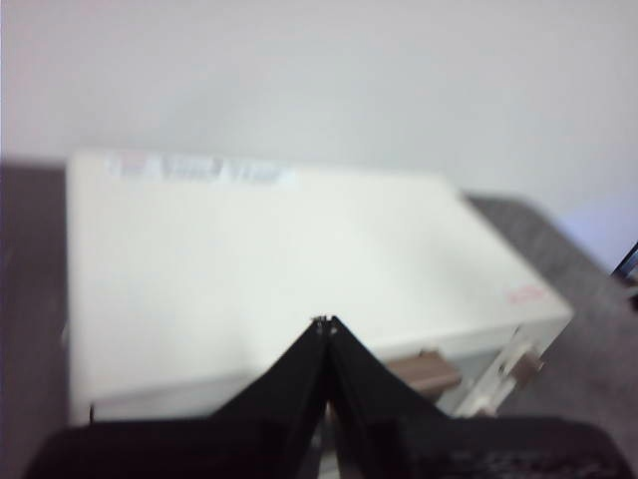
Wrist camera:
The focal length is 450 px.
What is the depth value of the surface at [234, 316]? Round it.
Maybe 27cm.
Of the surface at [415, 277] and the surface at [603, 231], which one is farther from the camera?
Looks like the surface at [603, 231].
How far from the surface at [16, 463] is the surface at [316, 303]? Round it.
Roughly 27cm in a straight line.
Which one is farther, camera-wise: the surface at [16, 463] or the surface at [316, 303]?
The surface at [16, 463] sits farther back.
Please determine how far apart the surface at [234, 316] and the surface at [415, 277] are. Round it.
It's about 15cm.
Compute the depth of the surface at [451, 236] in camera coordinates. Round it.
Estimated at 43cm.
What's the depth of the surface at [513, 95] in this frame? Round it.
Roughly 83cm from the viewpoint.
